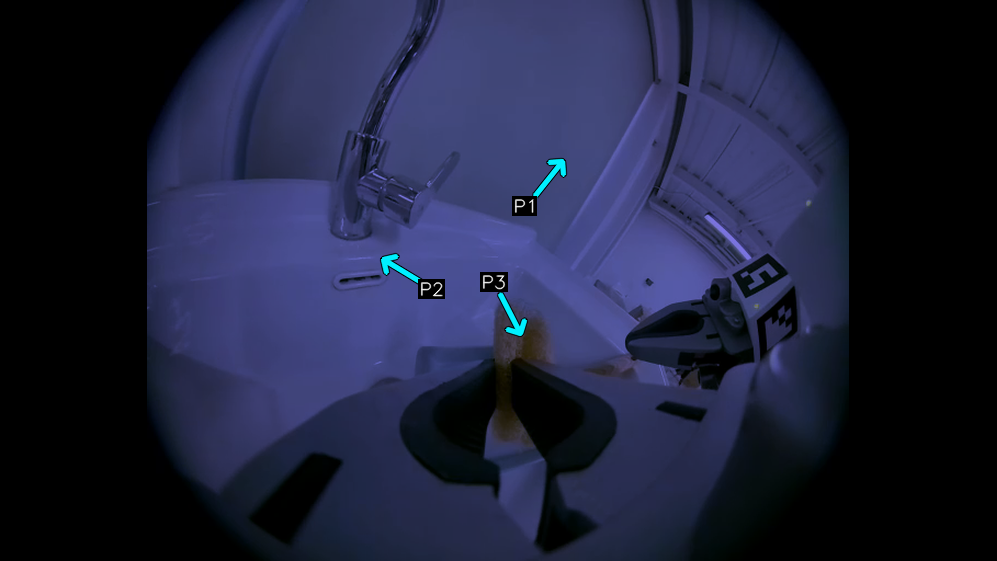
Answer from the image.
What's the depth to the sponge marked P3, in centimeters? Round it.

11 centimeters

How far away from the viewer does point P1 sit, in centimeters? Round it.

65 centimeters

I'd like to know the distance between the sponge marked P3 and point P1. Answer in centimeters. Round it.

84 centimeters

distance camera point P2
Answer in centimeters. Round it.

16 centimeters

